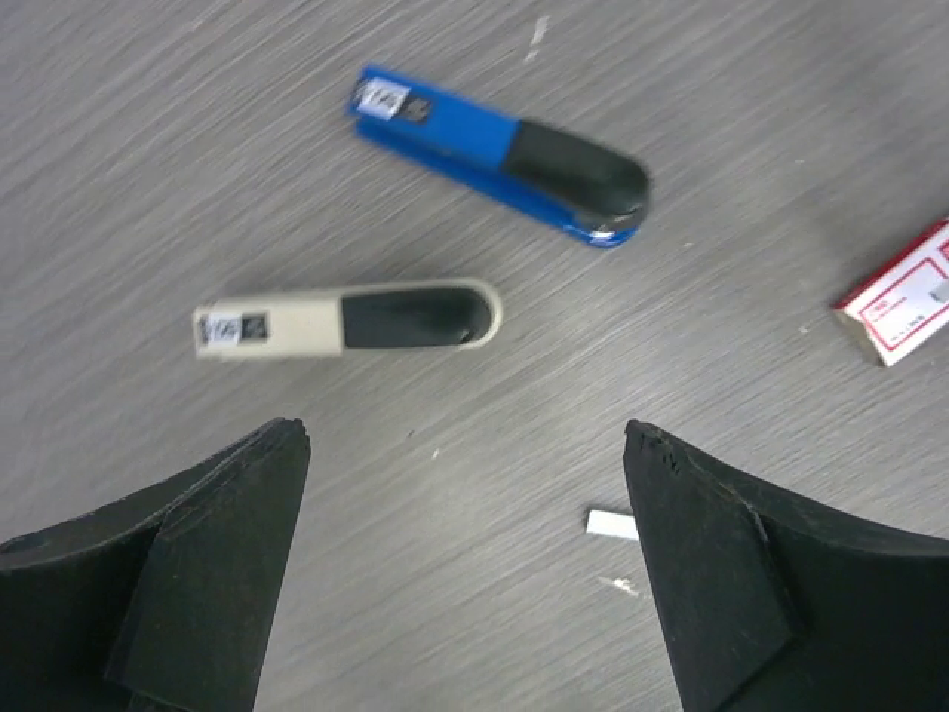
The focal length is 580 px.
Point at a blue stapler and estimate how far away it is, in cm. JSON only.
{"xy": [584, 189], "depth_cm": 24.0}
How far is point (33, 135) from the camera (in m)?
0.310
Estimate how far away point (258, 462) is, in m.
0.114
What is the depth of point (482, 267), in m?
0.306
